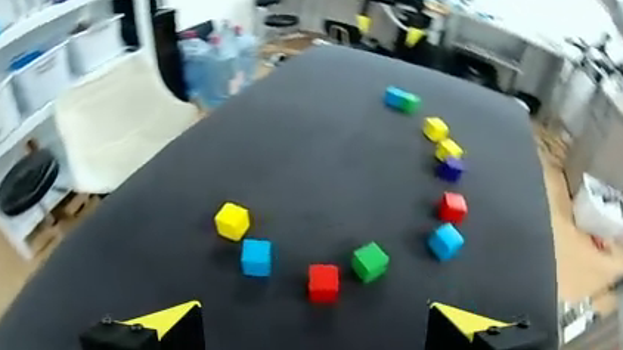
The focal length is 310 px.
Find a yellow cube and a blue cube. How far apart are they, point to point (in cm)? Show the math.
Yellow cube: at (232, 220), depth ≈ 36.5 cm
Blue cube: at (256, 253), depth ≈ 33.6 cm
Difference in the image plane ≈ 4.8 cm
Depth difference = 36.5 - 33.6 = 2.9 cm
Straight-line distance = √(difference in the image plane² + depth difference²) = √(4.8² + 2.9²) = 5.6 cm
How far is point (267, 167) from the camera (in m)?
0.481
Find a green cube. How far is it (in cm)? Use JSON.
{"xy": [369, 262], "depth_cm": 33.6}
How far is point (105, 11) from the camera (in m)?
1.363
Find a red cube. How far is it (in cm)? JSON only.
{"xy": [324, 275], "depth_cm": 32.1}
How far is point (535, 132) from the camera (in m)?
2.250
